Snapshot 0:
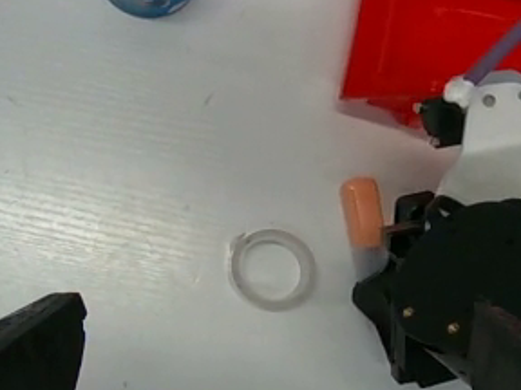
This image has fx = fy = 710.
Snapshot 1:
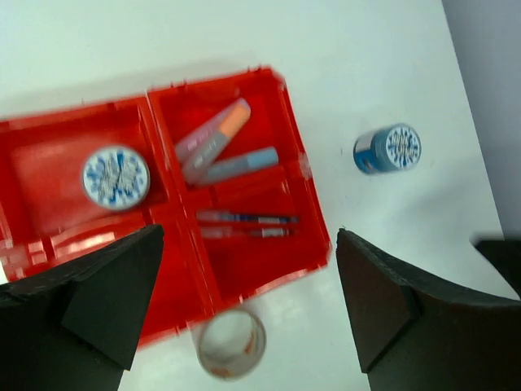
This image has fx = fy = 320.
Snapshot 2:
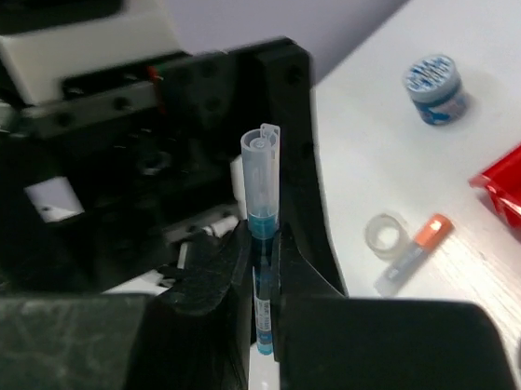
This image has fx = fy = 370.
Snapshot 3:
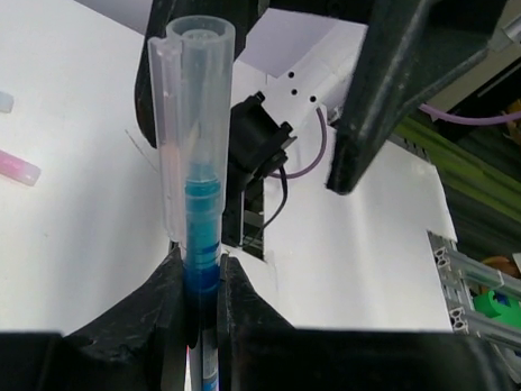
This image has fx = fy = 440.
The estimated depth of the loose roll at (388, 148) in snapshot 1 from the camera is 42.3 centimetres.
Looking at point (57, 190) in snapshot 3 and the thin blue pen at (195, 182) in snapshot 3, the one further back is point (57, 190) in snapshot 3.
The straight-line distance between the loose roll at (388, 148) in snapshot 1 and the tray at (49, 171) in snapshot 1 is 41.3 centimetres.
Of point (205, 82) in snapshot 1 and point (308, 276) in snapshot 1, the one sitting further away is point (308, 276) in snapshot 1.
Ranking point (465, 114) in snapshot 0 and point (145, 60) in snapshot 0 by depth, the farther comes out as point (145, 60) in snapshot 0.
